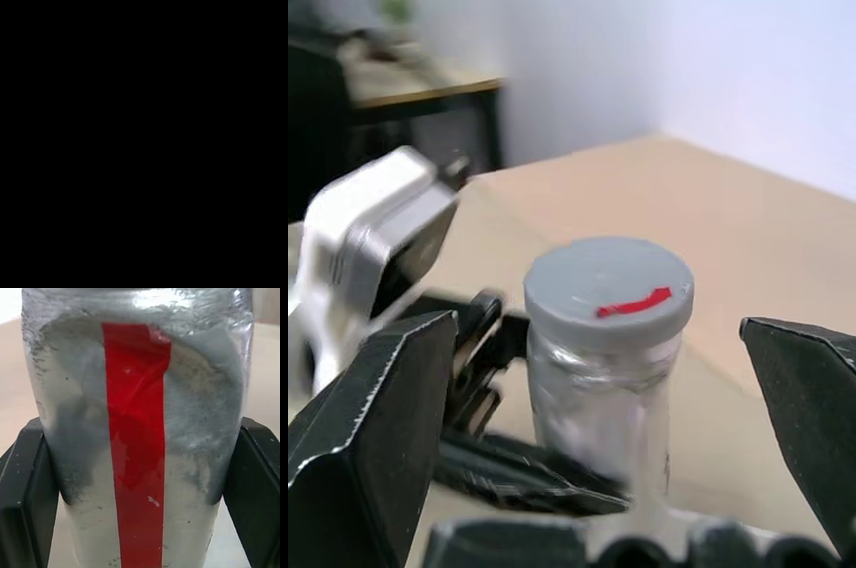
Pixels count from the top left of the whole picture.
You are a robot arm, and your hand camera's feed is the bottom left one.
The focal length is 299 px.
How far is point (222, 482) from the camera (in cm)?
7.9
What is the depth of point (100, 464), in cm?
6.7
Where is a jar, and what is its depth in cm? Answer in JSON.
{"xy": [139, 448], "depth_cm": 6.3}
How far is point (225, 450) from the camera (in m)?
0.071
